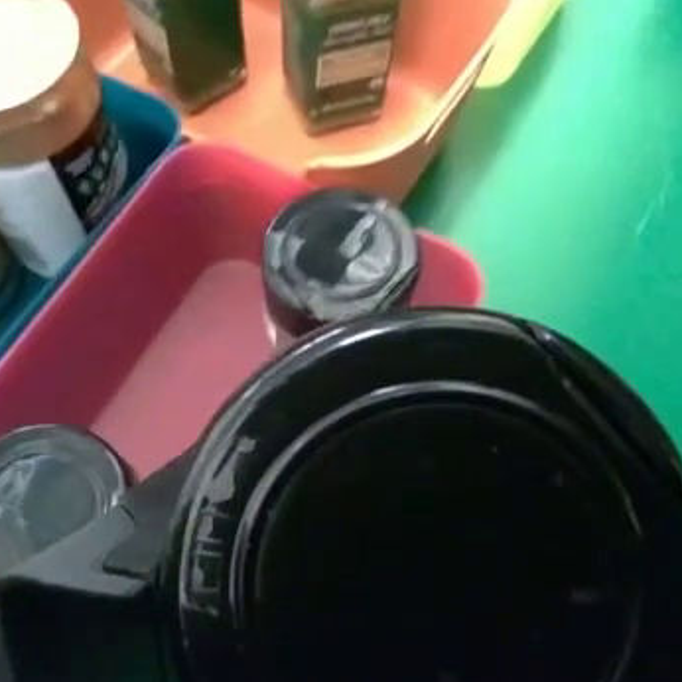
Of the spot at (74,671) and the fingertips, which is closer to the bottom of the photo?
the spot at (74,671)
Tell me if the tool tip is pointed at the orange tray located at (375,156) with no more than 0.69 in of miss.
no
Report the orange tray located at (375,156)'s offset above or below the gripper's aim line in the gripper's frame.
up by 1.6 in
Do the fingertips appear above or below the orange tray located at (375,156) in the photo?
below
